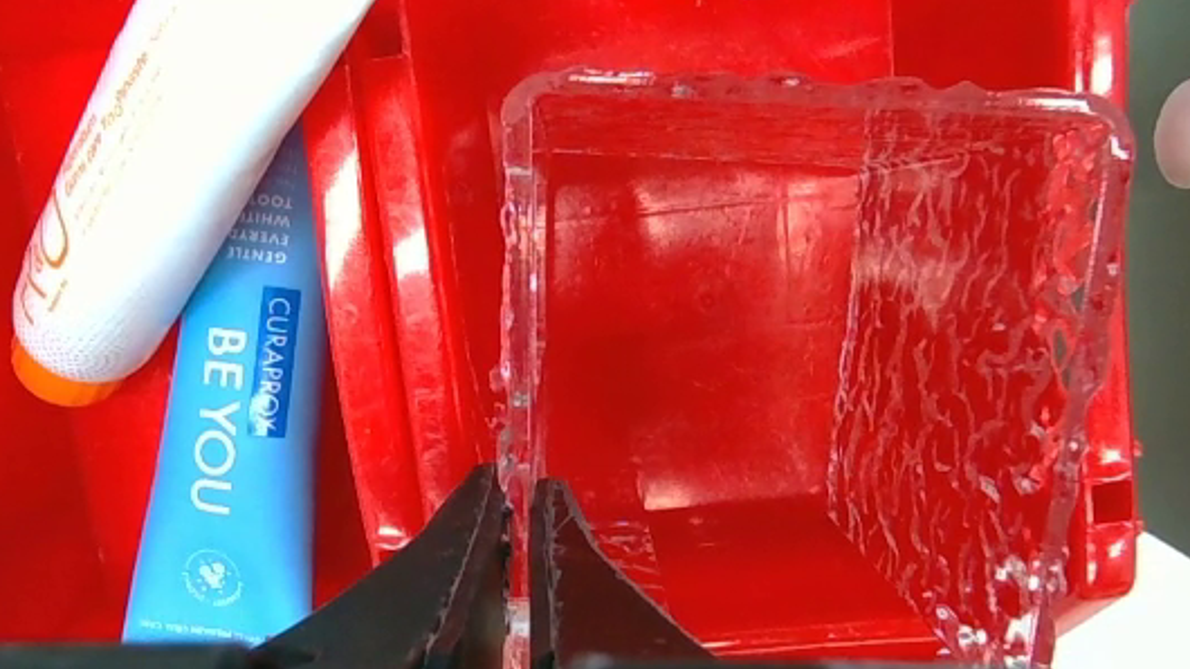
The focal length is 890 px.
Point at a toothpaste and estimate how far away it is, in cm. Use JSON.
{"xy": [223, 562], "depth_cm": 19.4}
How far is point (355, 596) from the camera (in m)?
0.091
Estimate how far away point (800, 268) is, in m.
0.207
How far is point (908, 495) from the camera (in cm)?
17.3
